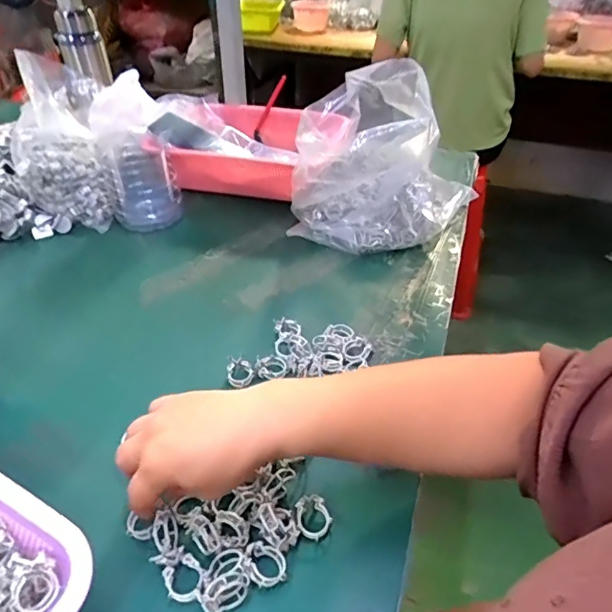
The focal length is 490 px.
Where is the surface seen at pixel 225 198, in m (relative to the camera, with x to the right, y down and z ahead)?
(-0.127, -0.169, 0.777)

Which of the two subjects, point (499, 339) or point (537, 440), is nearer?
point (537, 440)

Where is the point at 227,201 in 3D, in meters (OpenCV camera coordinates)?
(-0.123, -0.163, 0.769)

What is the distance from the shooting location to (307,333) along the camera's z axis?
53.6 centimetres

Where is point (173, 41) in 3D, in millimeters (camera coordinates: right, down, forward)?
(-502, -1001, 1861)

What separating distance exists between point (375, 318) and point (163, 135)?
452mm

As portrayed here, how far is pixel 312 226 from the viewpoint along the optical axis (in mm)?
676

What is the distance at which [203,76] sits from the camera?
6.484ft

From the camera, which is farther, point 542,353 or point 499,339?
point 499,339

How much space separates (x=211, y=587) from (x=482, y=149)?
153.9 cm

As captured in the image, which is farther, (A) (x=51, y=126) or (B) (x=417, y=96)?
(A) (x=51, y=126)

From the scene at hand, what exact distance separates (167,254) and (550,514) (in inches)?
21.22

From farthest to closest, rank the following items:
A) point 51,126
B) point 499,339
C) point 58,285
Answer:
1. point 499,339
2. point 51,126
3. point 58,285

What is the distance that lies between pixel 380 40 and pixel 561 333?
105.6cm

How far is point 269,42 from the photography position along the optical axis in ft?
5.424

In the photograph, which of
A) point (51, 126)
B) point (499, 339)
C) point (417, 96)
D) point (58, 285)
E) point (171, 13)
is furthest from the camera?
point (171, 13)

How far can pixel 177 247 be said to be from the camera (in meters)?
0.680

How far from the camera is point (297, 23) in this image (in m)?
1.644

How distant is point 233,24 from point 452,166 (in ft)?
1.389

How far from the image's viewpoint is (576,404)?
0.281 m

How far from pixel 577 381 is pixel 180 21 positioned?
6.584 feet

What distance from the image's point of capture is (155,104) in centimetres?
82.3

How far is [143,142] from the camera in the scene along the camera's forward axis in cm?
74.5
